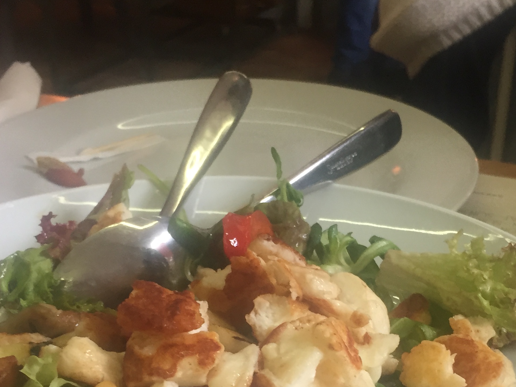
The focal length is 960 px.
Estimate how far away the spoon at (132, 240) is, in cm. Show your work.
Edge pixels: (249, 80), (65, 292)
Physical size across the line of sight ≈ 12.4 cm
Size in the image = √((249 − 65)² + (292 − 80)²) = 281 px
Distance = focal length × physical size / size in the image = 960 × 12.4 / 281 = 42.4 cm
